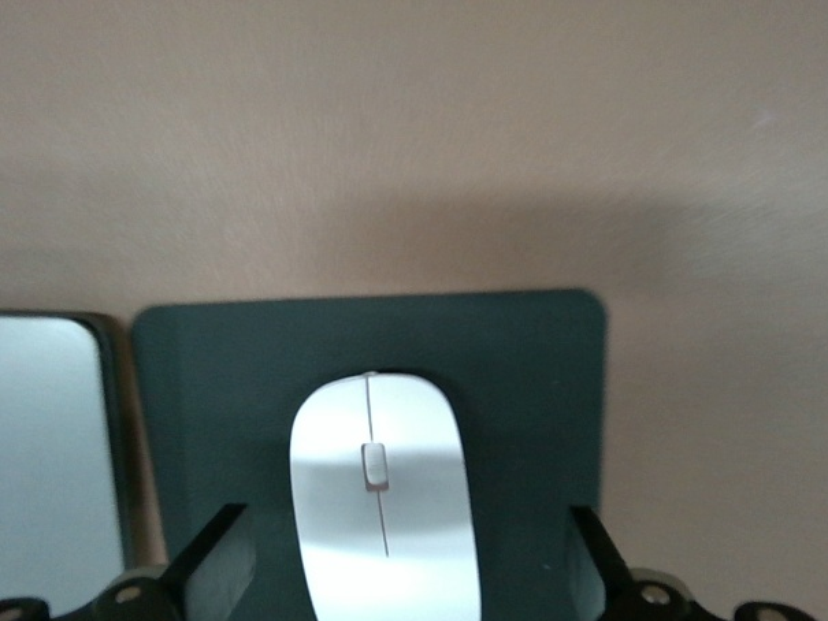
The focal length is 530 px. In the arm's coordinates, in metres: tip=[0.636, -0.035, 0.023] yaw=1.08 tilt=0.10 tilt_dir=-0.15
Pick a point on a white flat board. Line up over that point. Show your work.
White flat board: pixel (48, 438)
Where the gripper would land: (409, 515)
Gap right in the image ~ -0.115 m
Gap up in the image ~ 0.029 m
Image right, in the arm's axes = (cos(yaw), sin(yaw)) = (cos(1.08), sin(1.08)) = (0.471, 0.882)
Image up, in the arm's axes = (-sin(yaw), cos(yaw)) = (-0.882, 0.471)
Move = gap right * image right + gap up * image up = -0.115 * (0.471, 0.882) + 0.029 * (-0.882, 0.471) = (-0.080, -0.088) m
New position = tip + move = (0.636, -0.035) + (-0.080, -0.088) = (0.556, -0.123) m
Distance to move = sqrt((-0.080)**2 + (-0.088)**2) = 0.119 m
Lined up before moving (within 0.02 m)? 0.119 >= 0.02, so no
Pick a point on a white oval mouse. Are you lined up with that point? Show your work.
White oval mouse: pixel (386, 513)
Where the gripper would land: (409, 515)
Gap right in the image ~ -0.007 m
Gap up in the image ~ 0.001 m
Image right, in the arm's axes = (cos(yaw), sin(yaw)) = (cos(1.08), sin(1.08)) = (0.471, 0.882)
Image up, in the arm's axes = (-sin(yaw), cos(yaw)) = (-0.882, 0.471)
Move = gap right * image right + gap up * image up = -0.007 * (0.471, 0.882) + 0.001 * (-0.882, 0.471) = (-0.004, -0.006) m
New position = tip + move = (0.636, -0.035) + (-0.004, -0.006) = (0.632, -0.041) m
Distance to move = sqrt((-0.004)**2 + (-0.006)**2) = 0.007 m
Lined up (within 0.02 m)? 0.007 < 0.02, so yes
